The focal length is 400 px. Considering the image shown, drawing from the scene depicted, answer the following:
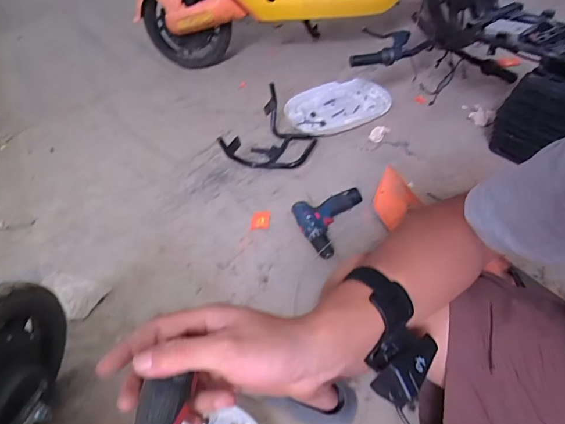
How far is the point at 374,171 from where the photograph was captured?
1218 millimetres

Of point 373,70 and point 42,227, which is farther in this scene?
point 373,70

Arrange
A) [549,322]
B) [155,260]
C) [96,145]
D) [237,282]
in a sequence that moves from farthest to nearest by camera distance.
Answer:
[96,145] > [155,260] > [237,282] > [549,322]

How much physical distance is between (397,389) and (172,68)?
179.9 centimetres

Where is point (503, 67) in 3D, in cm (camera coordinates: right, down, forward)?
(78.6, -51.5, 139.5)

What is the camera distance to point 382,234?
1.011 metres

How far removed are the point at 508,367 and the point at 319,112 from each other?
3.895 feet

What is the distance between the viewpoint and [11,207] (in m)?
1.294

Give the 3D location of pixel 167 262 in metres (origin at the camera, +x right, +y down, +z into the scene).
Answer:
(-0.288, 0.128, 1.018)

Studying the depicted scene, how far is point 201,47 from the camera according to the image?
69.70 inches

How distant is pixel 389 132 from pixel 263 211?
508 millimetres

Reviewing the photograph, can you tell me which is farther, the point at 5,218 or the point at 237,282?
the point at 5,218

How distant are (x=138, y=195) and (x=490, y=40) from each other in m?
1.117

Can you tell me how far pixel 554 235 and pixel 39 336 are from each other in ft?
2.658

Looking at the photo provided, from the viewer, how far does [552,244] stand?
30.6cm

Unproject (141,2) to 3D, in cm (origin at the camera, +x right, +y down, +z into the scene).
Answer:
(-54.8, -81.8, 159.3)

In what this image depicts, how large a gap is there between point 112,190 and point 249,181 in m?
0.408

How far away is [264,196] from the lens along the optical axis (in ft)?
3.804

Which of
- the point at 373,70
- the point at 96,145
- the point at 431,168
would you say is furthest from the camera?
the point at 373,70

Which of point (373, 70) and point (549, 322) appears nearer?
point (549, 322)

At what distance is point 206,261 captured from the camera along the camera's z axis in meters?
1.026

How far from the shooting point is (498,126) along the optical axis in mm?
1105

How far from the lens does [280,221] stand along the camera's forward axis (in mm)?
1101
